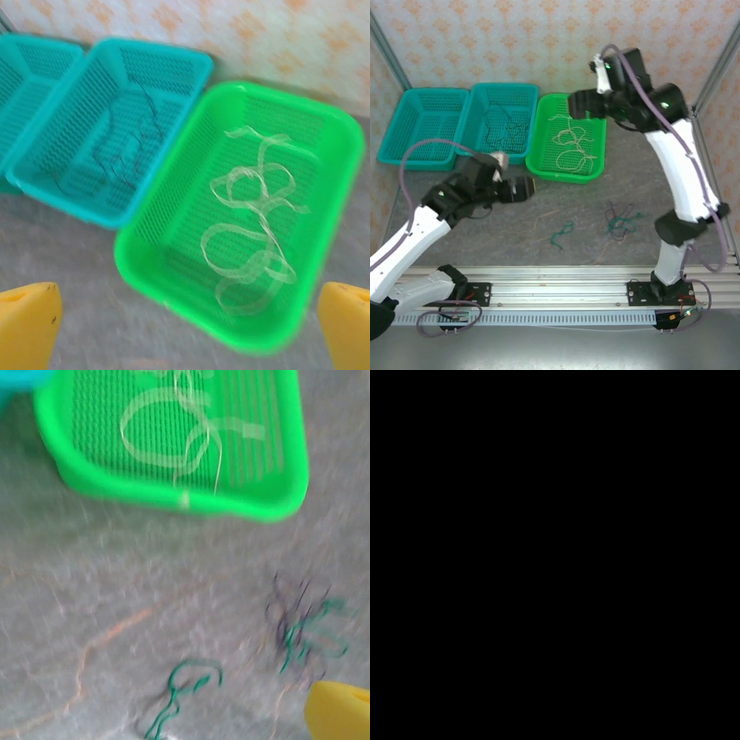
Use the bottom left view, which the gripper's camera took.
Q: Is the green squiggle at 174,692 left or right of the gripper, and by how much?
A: 3.4 centimetres to the right
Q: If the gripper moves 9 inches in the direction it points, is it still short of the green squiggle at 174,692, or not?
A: No
